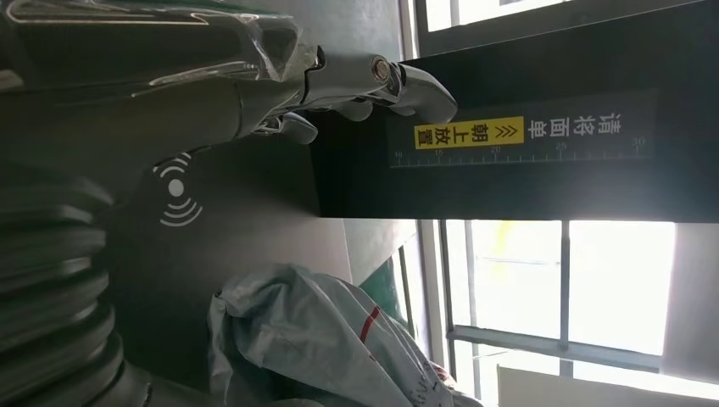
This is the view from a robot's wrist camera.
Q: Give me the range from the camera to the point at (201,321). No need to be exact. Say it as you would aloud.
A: Two hundred seventy-five millimetres.
